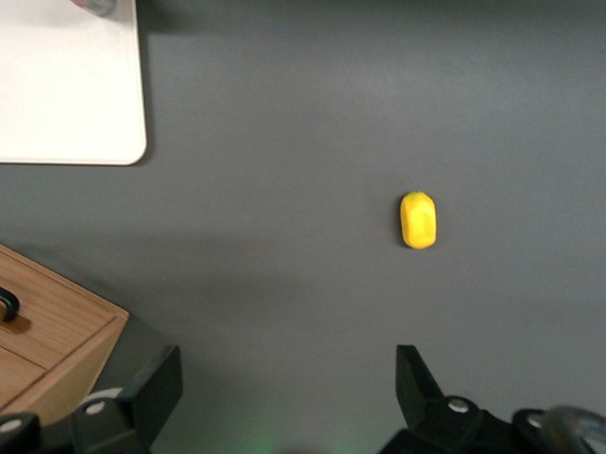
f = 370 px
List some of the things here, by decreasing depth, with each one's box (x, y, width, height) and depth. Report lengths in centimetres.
white board: [0, 0, 146, 165], 50.8 cm
yellow block: [401, 192, 36, 57], 49.6 cm
wooden drawer box: [0, 246, 128, 178], 46.8 cm

